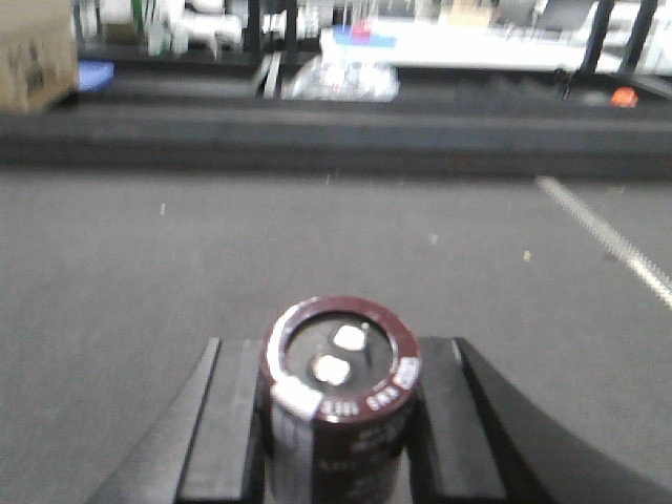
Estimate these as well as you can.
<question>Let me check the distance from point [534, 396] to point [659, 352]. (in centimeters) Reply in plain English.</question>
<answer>Roughly 13.0 centimetres.</answer>
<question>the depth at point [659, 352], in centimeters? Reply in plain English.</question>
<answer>I'd estimate 42.8 centimetres.</answer>
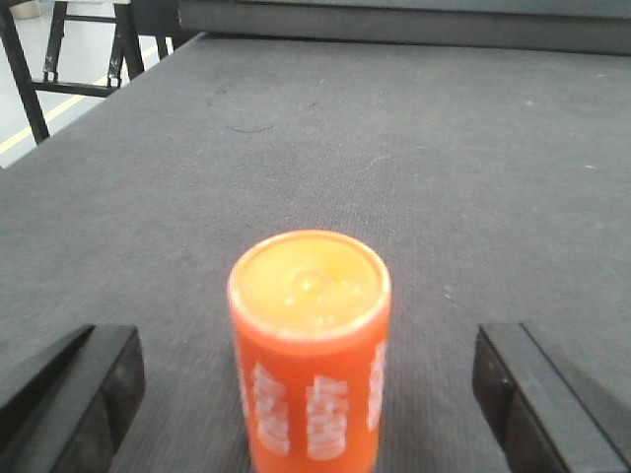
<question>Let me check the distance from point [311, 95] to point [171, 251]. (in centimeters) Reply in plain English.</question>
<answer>Roughly 24.6 centimetres.</answer>
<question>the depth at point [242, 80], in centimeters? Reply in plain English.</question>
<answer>I'd estimate 48.6 centimetres.</answer>
